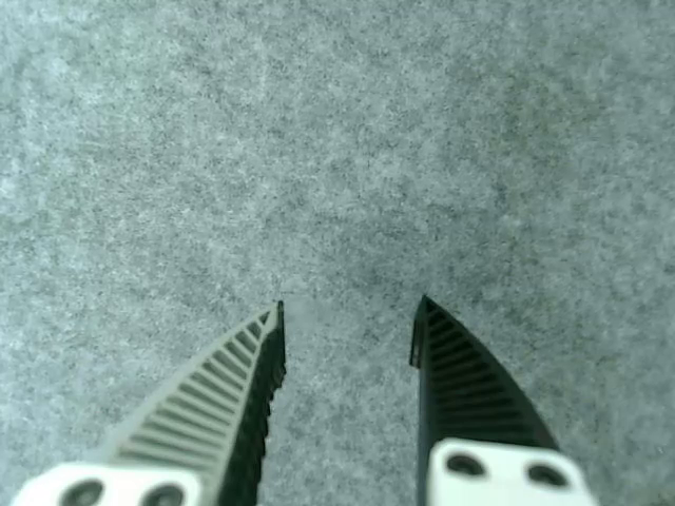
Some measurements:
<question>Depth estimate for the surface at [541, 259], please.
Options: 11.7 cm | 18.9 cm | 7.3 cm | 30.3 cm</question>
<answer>18.9 cm</answer>
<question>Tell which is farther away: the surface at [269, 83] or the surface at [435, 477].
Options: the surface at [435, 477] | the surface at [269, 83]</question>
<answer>the surface at [269, 83]</answer>
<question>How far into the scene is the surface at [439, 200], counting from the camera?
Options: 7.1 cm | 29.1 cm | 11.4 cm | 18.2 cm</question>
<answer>18.2 cm</answer>
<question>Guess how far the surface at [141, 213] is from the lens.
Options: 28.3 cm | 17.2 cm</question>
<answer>17.2 cm</answer>
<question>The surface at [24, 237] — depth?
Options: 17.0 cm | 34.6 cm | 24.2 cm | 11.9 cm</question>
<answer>17.0 cm</answer>
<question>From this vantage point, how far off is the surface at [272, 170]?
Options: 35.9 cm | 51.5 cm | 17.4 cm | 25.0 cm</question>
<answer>17.4 cm</answer>
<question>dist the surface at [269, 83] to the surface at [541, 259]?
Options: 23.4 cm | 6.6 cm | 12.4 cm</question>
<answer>12.4 cm</answer>
